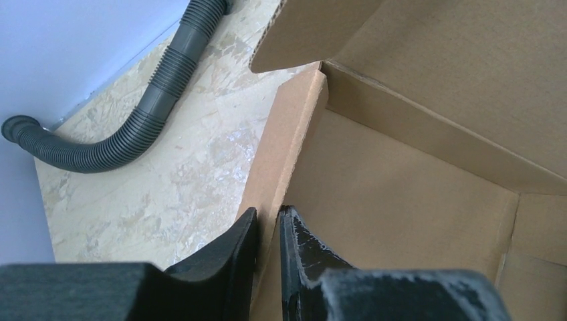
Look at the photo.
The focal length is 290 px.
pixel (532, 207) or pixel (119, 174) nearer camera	Pixel (532, 207).
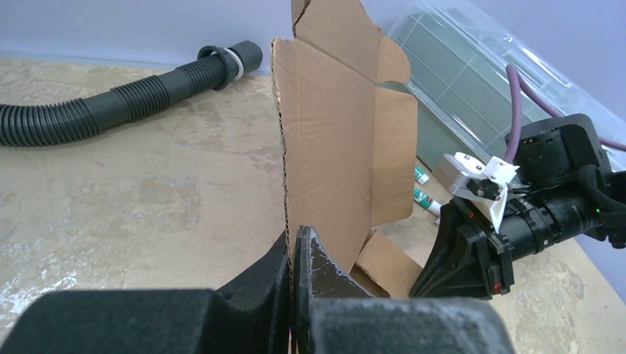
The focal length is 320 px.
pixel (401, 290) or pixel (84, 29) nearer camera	Pixel (401, 290).
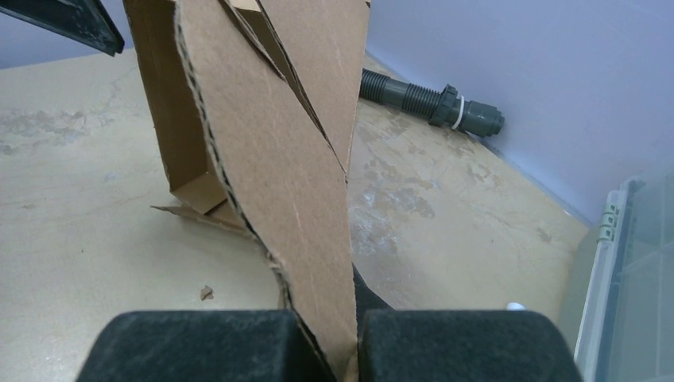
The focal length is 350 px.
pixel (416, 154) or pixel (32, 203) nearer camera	Pixel (32, 203).
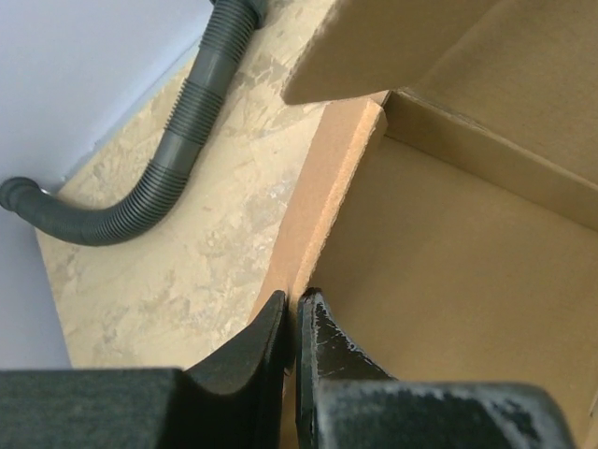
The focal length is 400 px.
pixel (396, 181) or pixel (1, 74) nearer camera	Pixel (396, 181).
